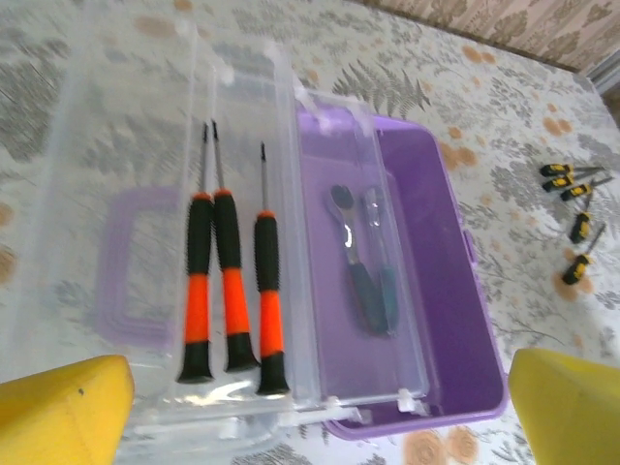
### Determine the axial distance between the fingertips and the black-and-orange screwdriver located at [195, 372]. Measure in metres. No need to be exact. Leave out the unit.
0.05

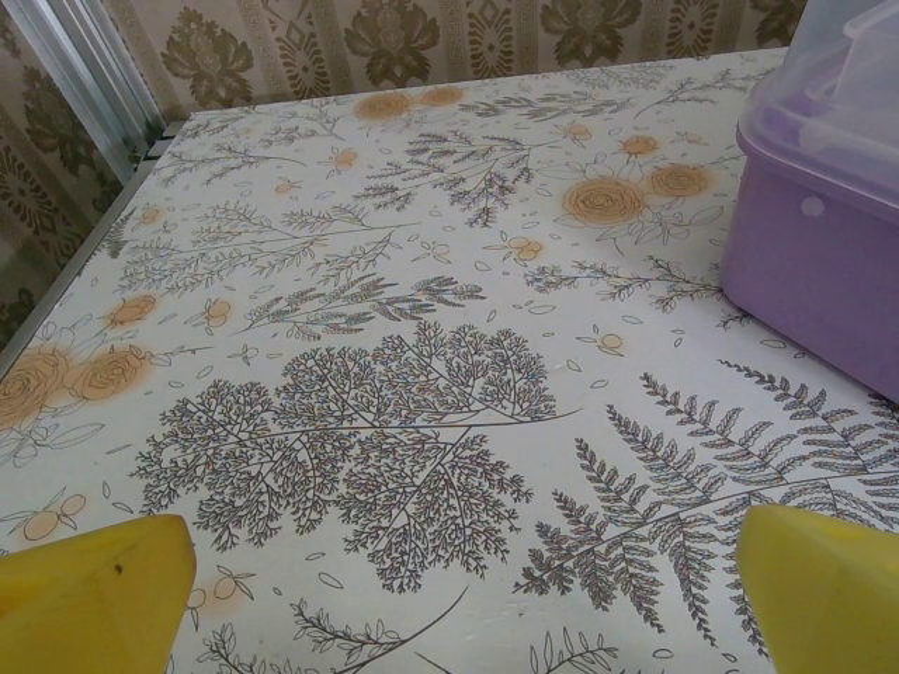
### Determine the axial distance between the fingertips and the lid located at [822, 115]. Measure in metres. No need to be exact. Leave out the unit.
0.10

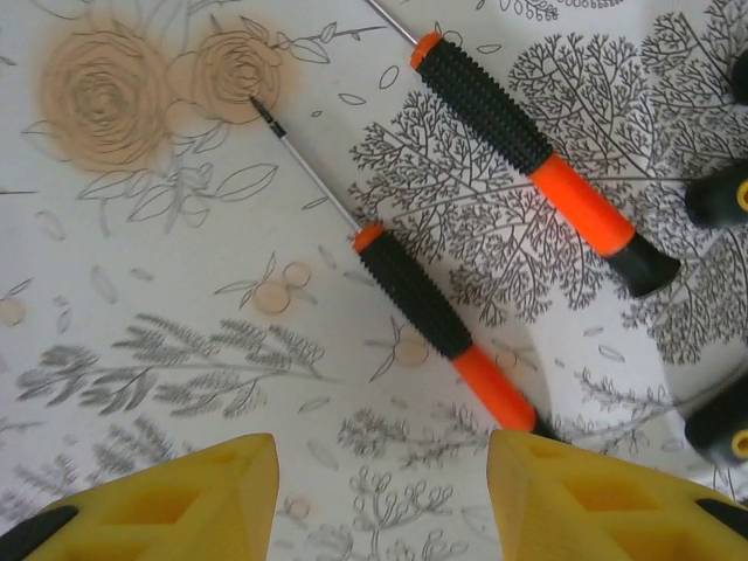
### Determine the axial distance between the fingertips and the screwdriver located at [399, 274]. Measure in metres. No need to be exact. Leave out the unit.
0.05

